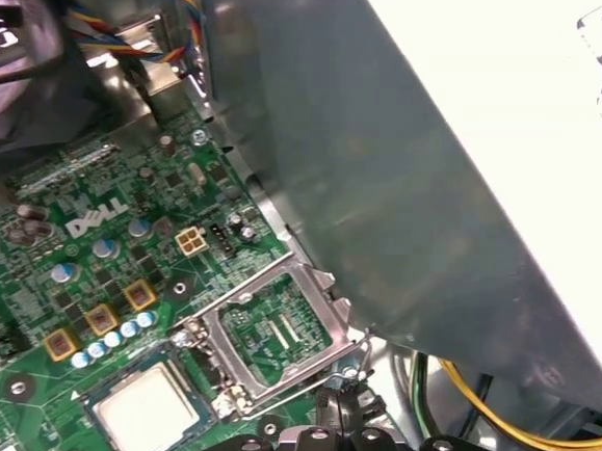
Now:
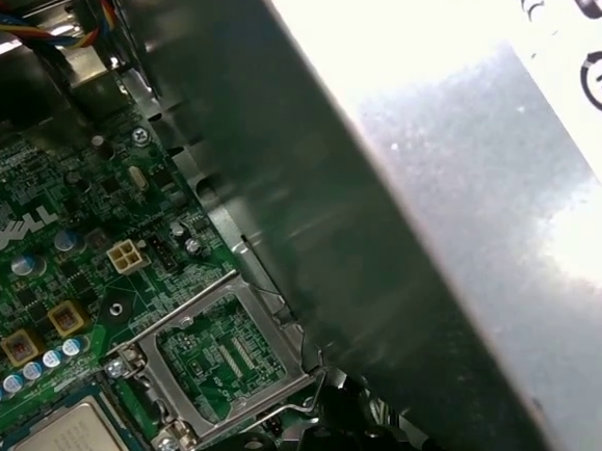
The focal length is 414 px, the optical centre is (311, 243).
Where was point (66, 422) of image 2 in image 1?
[141, 384]
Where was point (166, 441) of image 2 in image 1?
[225, 403]
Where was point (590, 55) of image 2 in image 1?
out of view
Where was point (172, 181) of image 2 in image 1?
[226, 176]
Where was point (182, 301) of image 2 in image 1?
[237, 281]
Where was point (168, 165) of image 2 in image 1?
[223, 162]
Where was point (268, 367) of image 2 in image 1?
[311, 340]
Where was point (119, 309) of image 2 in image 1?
[181, 288]
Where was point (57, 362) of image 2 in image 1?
[133, 332]
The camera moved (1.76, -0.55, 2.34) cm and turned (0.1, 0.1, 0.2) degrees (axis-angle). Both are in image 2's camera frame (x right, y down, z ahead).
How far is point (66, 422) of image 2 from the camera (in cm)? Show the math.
In image 1: (141, 384)
Lens distortion: small
With the camera's turn undone = (141, 384) rotated by (-0.1, -0.1, -0.2) degrees = (141, 386)
Shift in x = 141 − 66 = 75 px
Pixels from centre = 141 − 311 = -170 px
Depth = (focal length × move right − pixels from centre × move ahead) / shift = (414 × 1.76 − (-170) × 2.34) / 75 = (728.64 − (-397.8)) / 75 = 1126.44 / 75 = 15.0 cm
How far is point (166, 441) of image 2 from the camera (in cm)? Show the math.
In image 1: (225, 403)
Lens distortion: small
With the camera's turn undone = (225, 403) rotated by (-0.1, -0.1, -0.2) degrees = (225, 404)
Shift in x = 225 − 166 = 59 px
Pixels from centre = 225 − 311 = -86 px
Depth = (focal length × move right − pixels from centre × move ahead) / shift = (414 × 1.76 − (-86) × 2.34) / 59 = (728.64 − (-201.24)) / 59 = 929.88 / 59 = 15.8 cm
